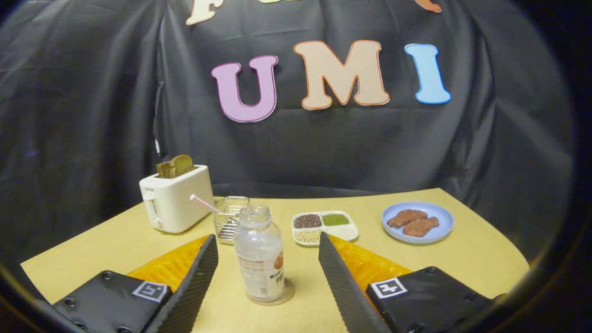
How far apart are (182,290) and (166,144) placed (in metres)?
1.098

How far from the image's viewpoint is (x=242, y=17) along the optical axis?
71.7 centimetres

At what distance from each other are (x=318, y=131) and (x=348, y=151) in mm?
147

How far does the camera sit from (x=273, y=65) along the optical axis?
2.469 feet

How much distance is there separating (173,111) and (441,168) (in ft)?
4.053

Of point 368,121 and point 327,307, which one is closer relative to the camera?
point 327,307

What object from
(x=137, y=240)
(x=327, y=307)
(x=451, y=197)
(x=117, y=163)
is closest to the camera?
(x=327, y=307)

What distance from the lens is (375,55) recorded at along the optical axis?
26.00 inches

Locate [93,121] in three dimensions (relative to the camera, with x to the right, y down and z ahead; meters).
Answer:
(-0.878, -0.213, 0.576)

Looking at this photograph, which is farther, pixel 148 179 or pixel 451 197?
pixel 451 197

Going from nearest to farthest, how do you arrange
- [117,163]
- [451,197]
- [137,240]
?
[137,240], [451,197], [117,163]

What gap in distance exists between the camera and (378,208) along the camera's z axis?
0.549 meters

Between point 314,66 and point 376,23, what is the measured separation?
1.212 ft

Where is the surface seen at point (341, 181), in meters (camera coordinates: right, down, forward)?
(0.179, 0.067, 0.816)

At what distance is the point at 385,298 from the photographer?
0.200 ft

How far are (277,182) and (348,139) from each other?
0.353 meters

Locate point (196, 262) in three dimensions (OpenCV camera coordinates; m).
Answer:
(-0.052, 0.062, 0.095)

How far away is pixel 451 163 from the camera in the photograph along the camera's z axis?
25.69 inches

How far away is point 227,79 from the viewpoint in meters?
0.809

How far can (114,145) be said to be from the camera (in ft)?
2.319

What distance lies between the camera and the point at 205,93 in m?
0.850

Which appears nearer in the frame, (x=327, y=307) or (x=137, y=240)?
(x=327, y=307)

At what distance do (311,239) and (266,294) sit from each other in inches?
7.30
